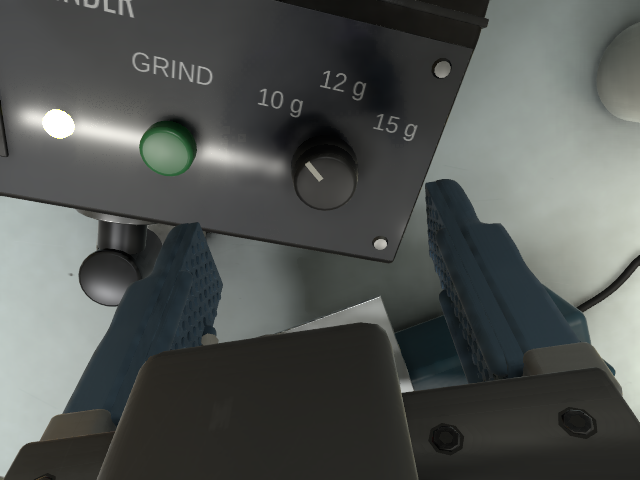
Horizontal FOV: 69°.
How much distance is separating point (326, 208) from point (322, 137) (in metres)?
0.028

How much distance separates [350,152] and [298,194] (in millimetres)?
27

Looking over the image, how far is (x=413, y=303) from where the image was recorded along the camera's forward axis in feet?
1.227

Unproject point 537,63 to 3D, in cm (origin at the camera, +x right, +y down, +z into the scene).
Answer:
(15.4, -12.5, 32.6)

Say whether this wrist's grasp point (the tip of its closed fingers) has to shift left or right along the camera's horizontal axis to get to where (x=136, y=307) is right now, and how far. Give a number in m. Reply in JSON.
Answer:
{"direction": "left", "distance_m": 0.046}

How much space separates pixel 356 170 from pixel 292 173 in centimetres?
2.5

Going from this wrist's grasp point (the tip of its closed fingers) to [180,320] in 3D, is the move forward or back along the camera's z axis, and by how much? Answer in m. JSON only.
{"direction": "back", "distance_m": 0.032}

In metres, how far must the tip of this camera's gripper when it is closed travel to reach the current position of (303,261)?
0.199

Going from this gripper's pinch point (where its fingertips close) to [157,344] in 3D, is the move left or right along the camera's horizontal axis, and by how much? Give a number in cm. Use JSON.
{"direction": "left", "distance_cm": 3.7}

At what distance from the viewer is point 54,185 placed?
19.7cm

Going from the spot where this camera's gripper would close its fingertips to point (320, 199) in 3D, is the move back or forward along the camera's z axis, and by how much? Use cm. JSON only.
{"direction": "forward", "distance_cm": 2.5}

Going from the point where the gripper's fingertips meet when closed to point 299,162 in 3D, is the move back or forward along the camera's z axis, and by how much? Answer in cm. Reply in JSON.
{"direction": "forward", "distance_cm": 2.0}

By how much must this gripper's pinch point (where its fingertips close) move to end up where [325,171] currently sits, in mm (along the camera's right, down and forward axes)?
(3, -25, 18)

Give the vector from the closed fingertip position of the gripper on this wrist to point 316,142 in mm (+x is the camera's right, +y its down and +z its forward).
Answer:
(0, -37, 23)

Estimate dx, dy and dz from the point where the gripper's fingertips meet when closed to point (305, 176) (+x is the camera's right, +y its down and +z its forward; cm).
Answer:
(-0.5, -2.3, 1.9)

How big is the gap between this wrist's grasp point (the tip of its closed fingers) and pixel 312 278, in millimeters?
205

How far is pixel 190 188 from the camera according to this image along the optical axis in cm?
19.9

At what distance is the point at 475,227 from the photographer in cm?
12.0

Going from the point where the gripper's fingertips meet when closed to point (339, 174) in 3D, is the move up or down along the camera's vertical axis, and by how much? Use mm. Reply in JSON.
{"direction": "up", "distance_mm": 24}

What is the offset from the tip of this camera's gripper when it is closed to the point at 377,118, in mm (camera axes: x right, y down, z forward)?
(24, -47, 25)
